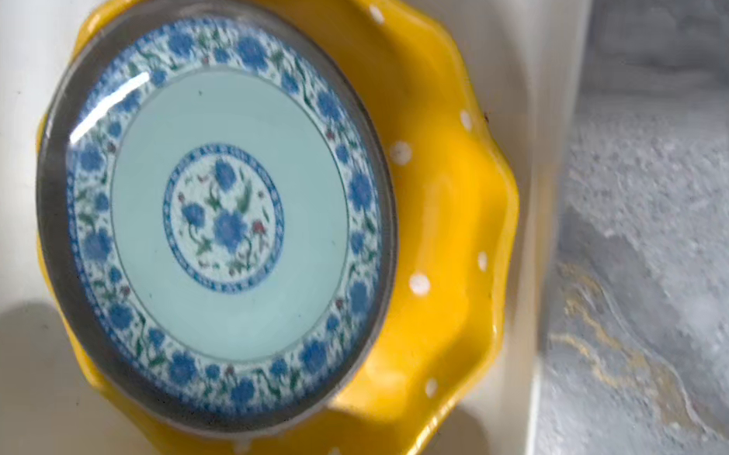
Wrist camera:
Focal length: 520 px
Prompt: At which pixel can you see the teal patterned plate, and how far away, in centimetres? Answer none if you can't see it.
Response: column 225, row 217, 20.3 cm

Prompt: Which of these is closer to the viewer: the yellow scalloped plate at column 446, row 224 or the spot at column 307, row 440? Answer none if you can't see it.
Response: the yellow scalloped plate at column 446, row 224

